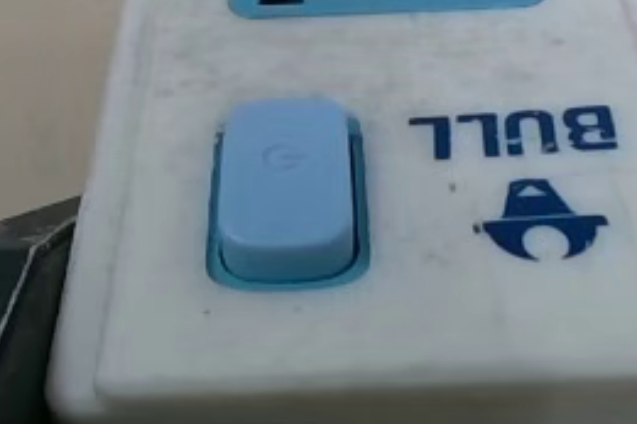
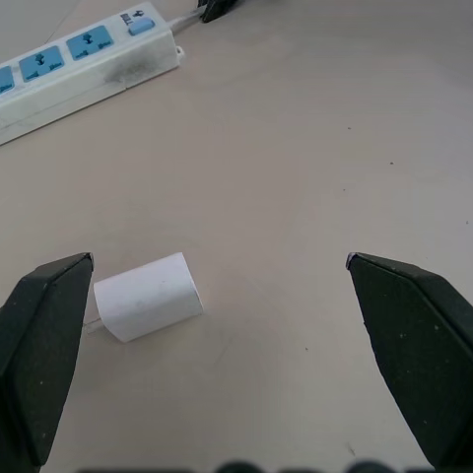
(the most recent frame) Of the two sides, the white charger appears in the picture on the left.
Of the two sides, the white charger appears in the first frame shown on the right.
